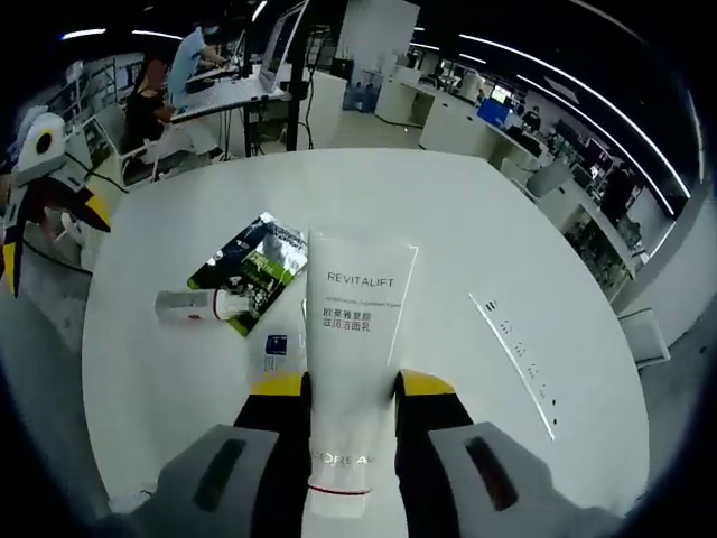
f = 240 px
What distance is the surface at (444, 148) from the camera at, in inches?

90.0 in

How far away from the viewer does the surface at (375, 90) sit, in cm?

295.9 cm

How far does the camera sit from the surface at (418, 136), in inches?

114.8 in

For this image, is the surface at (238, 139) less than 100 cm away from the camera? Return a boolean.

false

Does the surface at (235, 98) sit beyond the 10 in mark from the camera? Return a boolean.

true

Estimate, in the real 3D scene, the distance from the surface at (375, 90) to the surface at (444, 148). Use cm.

175.6 cm

